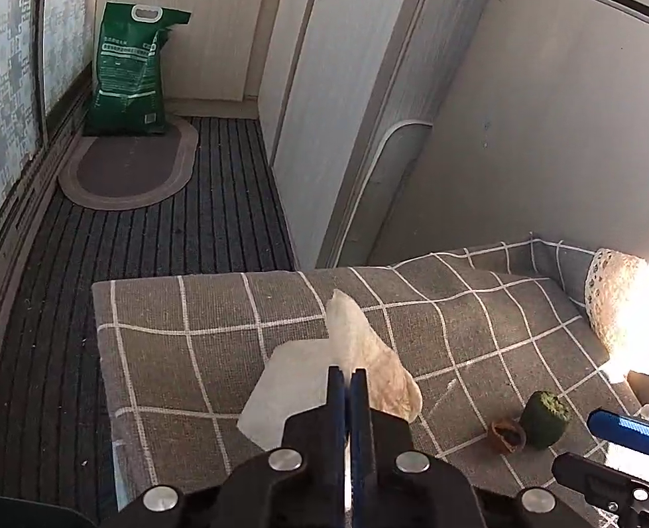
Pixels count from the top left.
Which of the point at (615, 251) and the point at (6, 253) is at the front, depth-wise?
a: the point at (615, 251) b: the point at (6, 253)
-> a
nearer the camera? the point at (185, 124) or the point at (382, 302)
a: the point at (185, 124) b: the point at (382, 302)
-> b
Please identify which of the point at (388, 38) and the point at (120, 168) is nearest the camera.
a: the point at (388, 38) b: the point at (120, 168)
-> a
